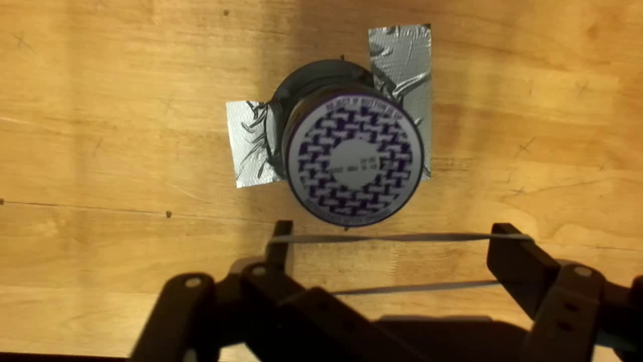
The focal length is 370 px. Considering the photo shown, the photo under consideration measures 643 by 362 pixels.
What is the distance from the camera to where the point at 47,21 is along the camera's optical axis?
0.267 metres

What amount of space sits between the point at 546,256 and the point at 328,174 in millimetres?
92

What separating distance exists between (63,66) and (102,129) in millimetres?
52

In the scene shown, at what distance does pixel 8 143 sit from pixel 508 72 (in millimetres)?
397

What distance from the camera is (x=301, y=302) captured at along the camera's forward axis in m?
0.093

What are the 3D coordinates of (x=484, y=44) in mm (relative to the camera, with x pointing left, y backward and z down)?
(-127, -290, -109)

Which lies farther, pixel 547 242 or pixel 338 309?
pixel 547 242

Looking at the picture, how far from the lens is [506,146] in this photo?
312 mm

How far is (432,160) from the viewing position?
31.2cm

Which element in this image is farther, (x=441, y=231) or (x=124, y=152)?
(x=441, y=231)

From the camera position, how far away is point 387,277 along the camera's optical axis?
1.121 feet

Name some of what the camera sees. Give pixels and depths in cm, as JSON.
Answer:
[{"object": "elastic", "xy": [432, 237], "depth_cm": 33.2}]

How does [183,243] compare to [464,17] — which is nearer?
[464,17]

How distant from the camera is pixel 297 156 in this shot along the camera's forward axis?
16.8 cm

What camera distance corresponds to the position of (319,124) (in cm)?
16.5

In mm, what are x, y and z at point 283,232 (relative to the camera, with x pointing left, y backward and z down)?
(16, -146, 19)

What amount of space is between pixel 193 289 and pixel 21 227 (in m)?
0.292

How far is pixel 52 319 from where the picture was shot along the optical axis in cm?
33.0
